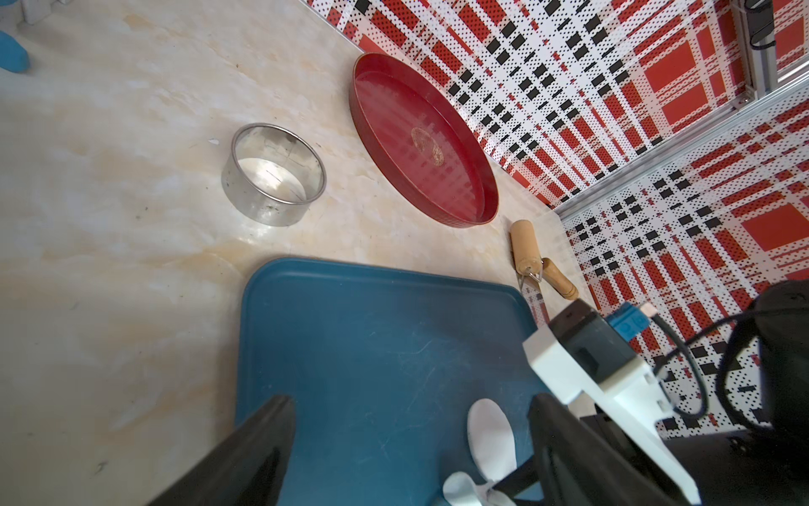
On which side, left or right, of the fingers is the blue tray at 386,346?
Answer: left
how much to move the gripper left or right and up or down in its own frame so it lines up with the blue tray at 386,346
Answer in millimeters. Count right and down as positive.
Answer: (-19, 86)
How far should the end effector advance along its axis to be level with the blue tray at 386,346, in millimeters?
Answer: 115
